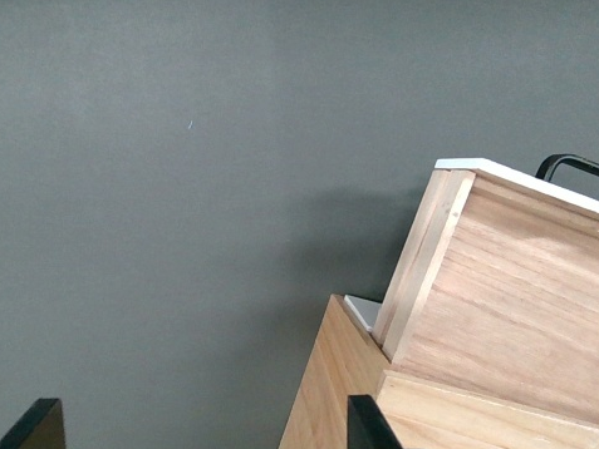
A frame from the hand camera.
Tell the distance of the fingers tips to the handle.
40.3 centimetres
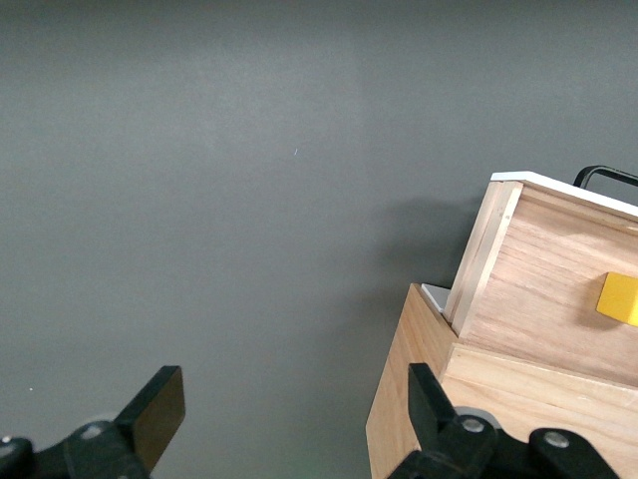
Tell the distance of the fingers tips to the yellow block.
43.1 centimetres
